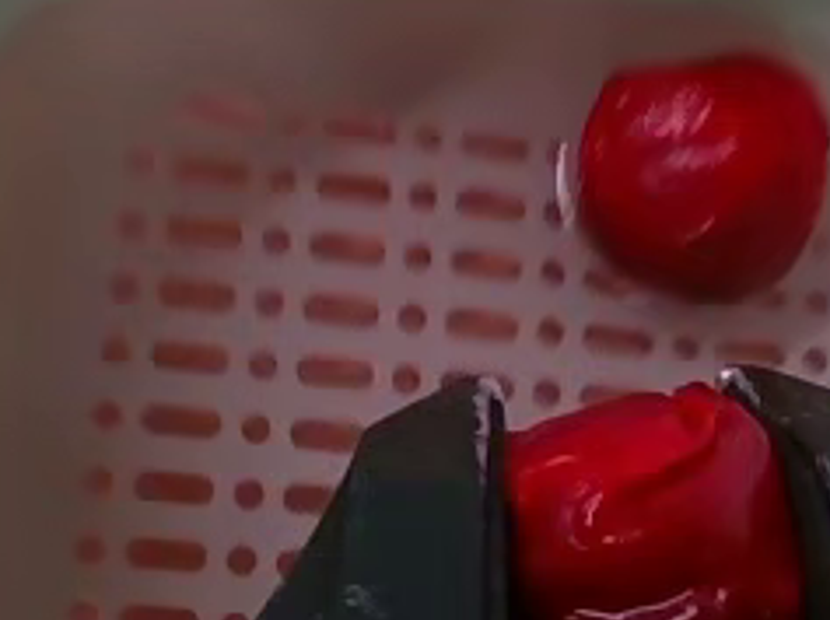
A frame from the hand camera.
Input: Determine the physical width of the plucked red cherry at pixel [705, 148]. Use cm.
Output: It measures about 3.1 centimetres.
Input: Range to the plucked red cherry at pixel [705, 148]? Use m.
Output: It's 0.170 metres away.
